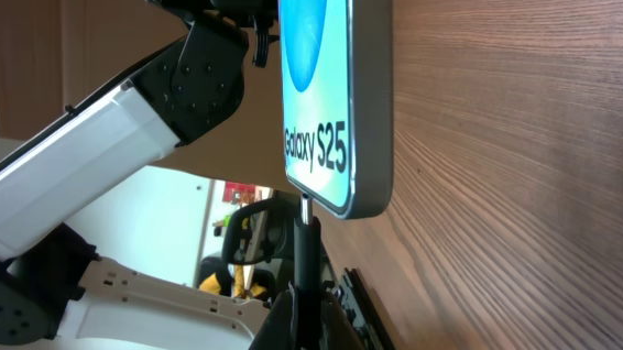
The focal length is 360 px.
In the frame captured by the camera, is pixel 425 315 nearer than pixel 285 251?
Yes

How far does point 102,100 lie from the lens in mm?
236

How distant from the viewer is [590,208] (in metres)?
0.240

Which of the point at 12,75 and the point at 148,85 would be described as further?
the point at 12,75

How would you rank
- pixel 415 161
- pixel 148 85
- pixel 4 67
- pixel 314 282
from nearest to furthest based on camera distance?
pixel 314 282 < pixel 148 85 < pixel 415 161 < pixel 4 67

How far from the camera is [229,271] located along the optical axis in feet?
8.242

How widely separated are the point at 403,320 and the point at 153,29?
76.2 cm

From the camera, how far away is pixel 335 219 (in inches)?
27.40

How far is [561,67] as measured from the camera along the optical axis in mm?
279

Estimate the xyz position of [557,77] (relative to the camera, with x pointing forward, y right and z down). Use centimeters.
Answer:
(28.1, 19.4, -7.7)

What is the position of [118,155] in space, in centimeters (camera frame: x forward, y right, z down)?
(25.3, -13.8, -1.4)

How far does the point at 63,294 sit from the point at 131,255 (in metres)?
2.374

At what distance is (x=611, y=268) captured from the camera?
0.222 metres

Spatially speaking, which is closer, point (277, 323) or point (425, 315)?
point (277, 323)

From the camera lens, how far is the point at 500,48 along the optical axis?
34.7cm

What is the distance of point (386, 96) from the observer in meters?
0.053

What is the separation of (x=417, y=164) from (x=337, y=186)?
41.2 centimetres

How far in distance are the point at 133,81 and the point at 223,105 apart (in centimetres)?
5.9

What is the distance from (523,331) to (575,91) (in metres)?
0.185

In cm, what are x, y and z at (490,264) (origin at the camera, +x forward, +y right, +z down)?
(31.4, 15.8, 7.9)

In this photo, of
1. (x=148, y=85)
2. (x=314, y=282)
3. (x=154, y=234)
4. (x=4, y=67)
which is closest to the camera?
(x=314, y=282)

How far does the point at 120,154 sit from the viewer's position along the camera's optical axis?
25.3 cm

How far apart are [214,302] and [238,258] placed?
1821mm
